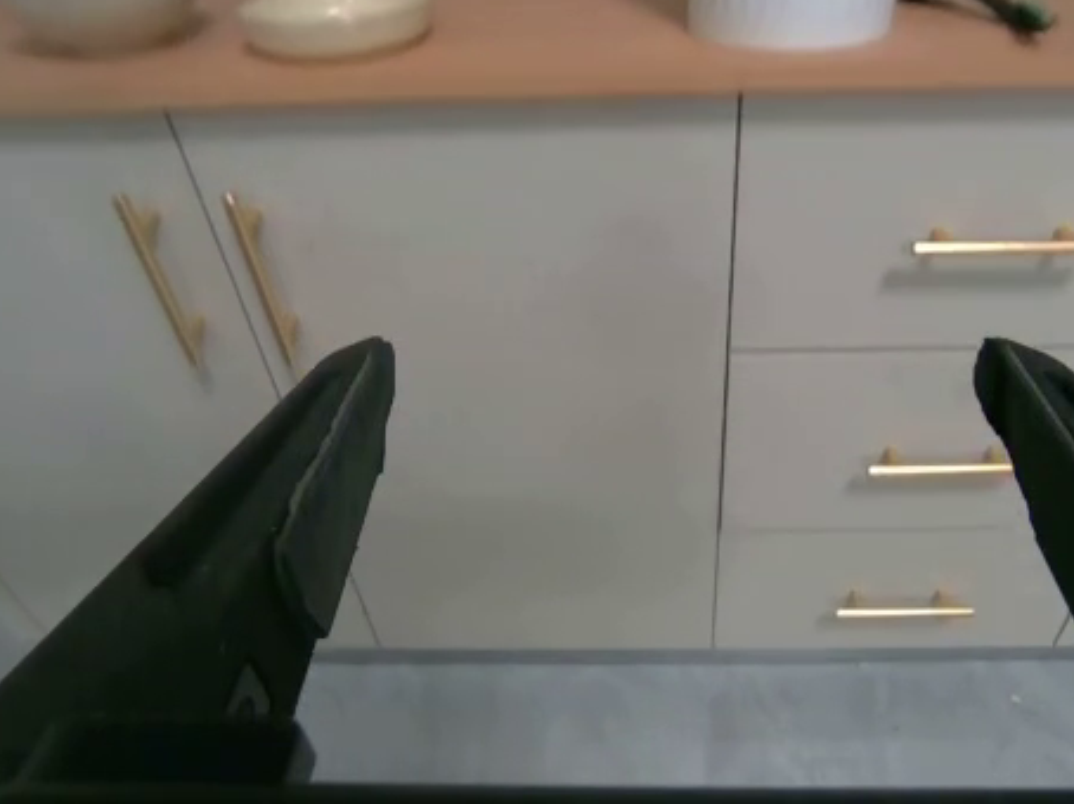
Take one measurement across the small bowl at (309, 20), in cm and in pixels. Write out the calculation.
Physical size ≈ 12.4 cm
Endpoints: (240, 20), (429, 20)
Size in pixels = 429 − 240 = 189 px
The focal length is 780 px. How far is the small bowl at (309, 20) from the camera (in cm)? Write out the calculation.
Distance from the camera = focal length × physical size ÷ size in pixels = 780 × 12.4 ÷ 189 = 51.2 cm
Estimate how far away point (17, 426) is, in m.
0.698
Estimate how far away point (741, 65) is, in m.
0.486
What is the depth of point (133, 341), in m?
0.638
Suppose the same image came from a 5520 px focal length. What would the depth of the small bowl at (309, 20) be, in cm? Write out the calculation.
Distance from the camera = focal length × physical size ÷ size in pixels = 5520 × 12.4 ÷ 189 = 362.2 cm
